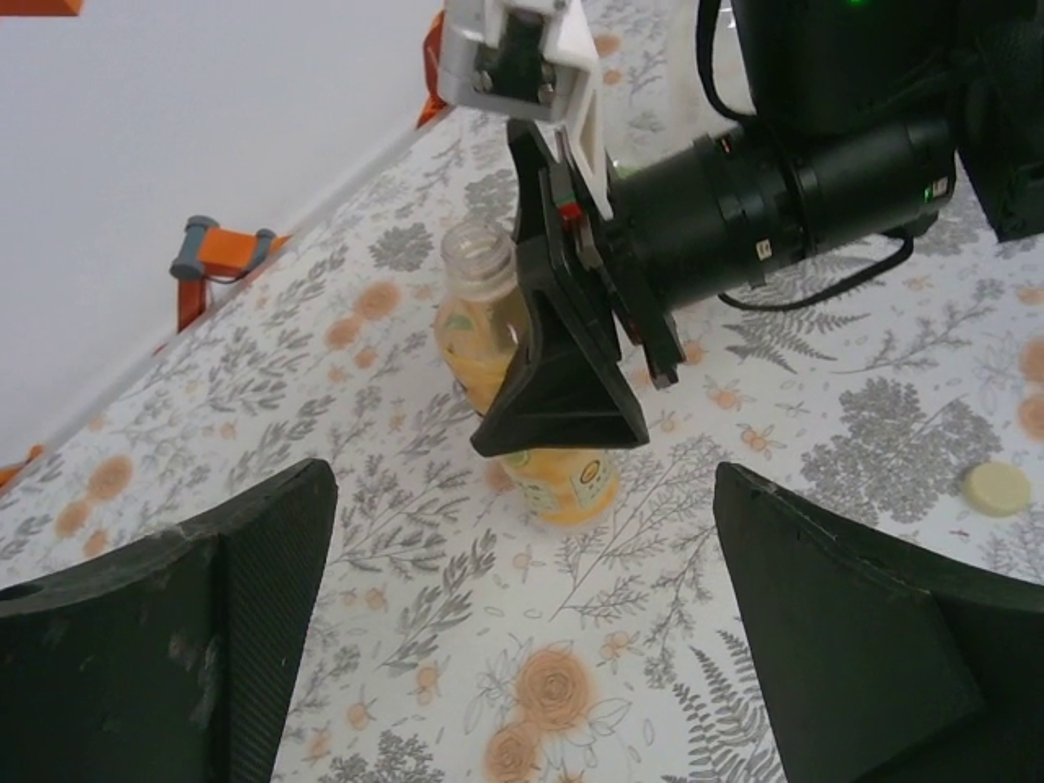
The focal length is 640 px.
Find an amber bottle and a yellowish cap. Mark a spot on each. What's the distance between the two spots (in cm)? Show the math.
Amber bottle: at (563, 478), depth ≈ 32.9 cm
Yellowish cap: at (995, 485), depth ≈ 35.7 cm
Difference in the image plane ≈ 24.7 cm
Depth difference = 35.7 - 32.9 = 2.8 cm
Distance = √(difference in the image plane² + depth difference²) = √(24.7² + 2.8²) = 24.9 cm
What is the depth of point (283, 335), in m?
0.558
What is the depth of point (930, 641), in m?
0.068
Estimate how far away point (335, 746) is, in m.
0.381
